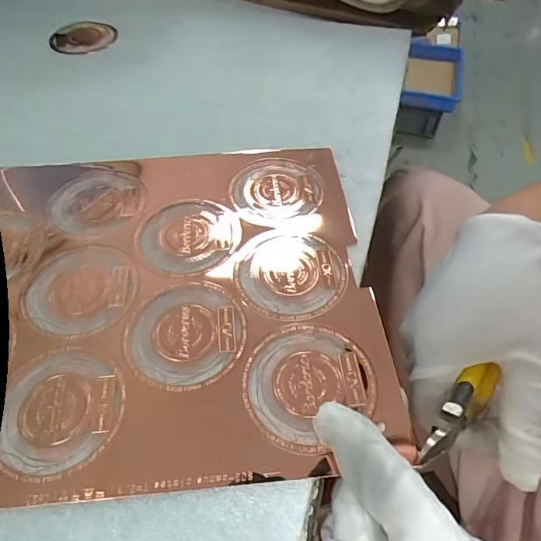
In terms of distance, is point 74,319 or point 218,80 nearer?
point 74,319

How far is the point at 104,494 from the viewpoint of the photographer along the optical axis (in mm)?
174

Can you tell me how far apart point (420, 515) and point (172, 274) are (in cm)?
16.1

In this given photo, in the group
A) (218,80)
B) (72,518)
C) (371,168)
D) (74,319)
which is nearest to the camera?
(72,518)

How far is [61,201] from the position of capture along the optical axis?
27.0cm

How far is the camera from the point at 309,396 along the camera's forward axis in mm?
199

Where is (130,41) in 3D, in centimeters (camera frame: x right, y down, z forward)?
(-12.6, -20.7, 39.7)

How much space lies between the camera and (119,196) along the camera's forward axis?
0.28 metres

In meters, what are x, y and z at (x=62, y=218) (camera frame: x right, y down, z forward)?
(-0.125, -0.032, 0.263)

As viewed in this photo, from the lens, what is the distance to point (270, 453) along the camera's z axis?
0.18 meters

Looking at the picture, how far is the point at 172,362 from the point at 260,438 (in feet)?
0.18

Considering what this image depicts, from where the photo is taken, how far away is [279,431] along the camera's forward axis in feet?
0.62

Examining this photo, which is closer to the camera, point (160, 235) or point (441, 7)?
point (160, 235)

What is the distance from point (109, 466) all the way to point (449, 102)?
1.52 meters

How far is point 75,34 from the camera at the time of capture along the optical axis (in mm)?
403

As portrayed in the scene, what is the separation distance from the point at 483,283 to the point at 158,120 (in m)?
0.31

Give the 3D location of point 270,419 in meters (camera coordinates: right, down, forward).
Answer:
(0.000, 0.066, 0.193)

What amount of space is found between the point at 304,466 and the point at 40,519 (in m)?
0.10

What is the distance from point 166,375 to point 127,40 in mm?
332

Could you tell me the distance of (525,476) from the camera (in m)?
0.18

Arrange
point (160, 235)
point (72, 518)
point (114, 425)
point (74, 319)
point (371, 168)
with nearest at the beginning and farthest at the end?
point (72, 518) → point (114, 425) → point (74, 319) → point (160, 235) → point (371, 168)

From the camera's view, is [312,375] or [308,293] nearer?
[312,375]

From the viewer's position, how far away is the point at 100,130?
16.43 inches
